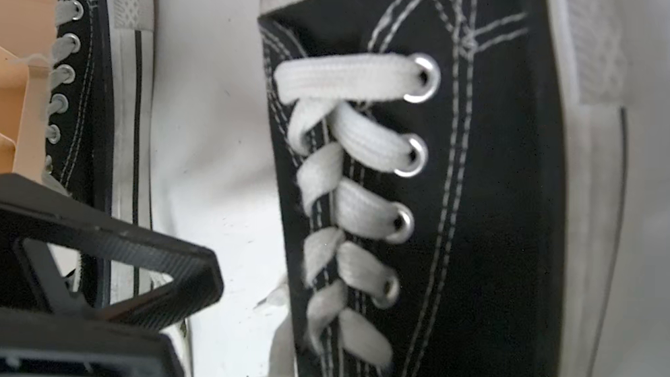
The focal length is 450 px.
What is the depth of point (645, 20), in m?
0.09
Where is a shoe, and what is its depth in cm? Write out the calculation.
Position in the image: (99, 80)
Edges: (52, 46), (153, 48)
Span in pixels = √((153 - 52)² + (48 - 46)²) = 101 px
Real span ≈ 5.5 cm
Depth = focal length × real span / span in pixels = 450 × 5.5 / 101 = 24.5 cm
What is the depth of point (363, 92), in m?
0.10
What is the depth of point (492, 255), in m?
0.09
